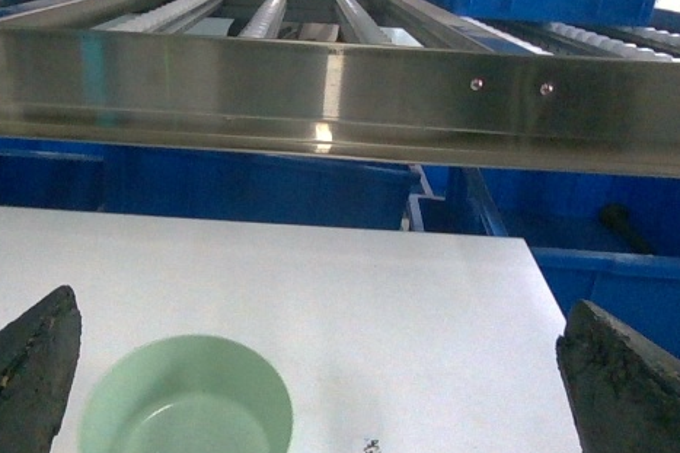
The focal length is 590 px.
Looking through the wrist camera, the vertical separation between the gripper's forward line and the small printed code tag is 257 mm down.
In the photo, the green bowl is found to the left of the gripper.
Projected onto the approach axis, the distance from the fingertips to the small printed code tag comes to 153 mm.
